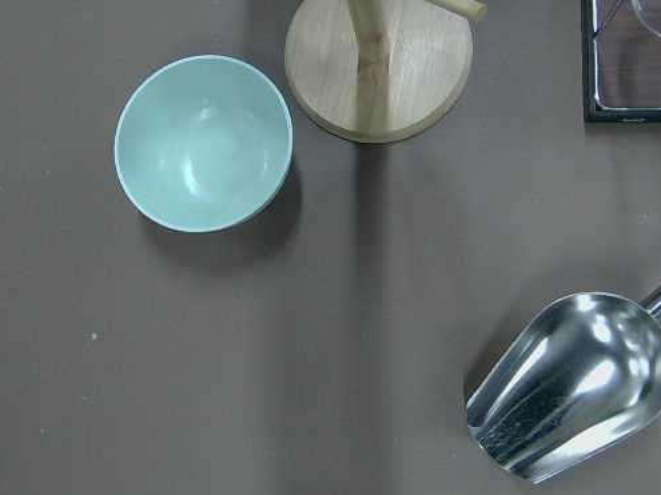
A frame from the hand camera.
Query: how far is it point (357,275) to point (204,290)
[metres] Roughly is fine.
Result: 0.12
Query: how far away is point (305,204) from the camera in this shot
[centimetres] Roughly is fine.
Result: 49
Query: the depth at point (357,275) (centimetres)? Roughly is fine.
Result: 48
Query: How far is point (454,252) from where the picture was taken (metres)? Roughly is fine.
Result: 0.47
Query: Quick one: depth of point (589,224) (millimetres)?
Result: 459
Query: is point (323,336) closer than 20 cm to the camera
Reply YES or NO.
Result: NO
